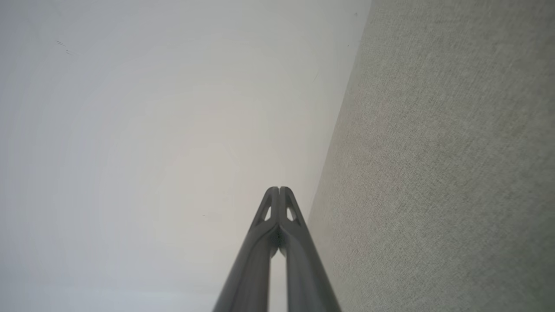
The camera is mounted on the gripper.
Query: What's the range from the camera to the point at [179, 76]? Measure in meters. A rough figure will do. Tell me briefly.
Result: The z-distance from the camera to the point at [179, 76] is 0.48 meters.
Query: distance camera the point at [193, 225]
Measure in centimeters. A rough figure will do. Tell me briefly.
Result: The point at [193, 225] appears at a camera distance of 66 centimeters.
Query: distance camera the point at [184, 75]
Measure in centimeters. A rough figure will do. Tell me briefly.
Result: Along the camera's viewing axis, the point at [184, 75] is 48 centimeters out.
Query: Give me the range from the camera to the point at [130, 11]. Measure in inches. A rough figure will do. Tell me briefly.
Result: The point at [130, 11] is at a depth of 16 inches.
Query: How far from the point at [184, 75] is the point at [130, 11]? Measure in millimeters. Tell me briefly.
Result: The distance separating the point at [130, 11] and the point at [184, 75] is roughly 146 millimeters.
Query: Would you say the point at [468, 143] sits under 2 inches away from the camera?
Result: No
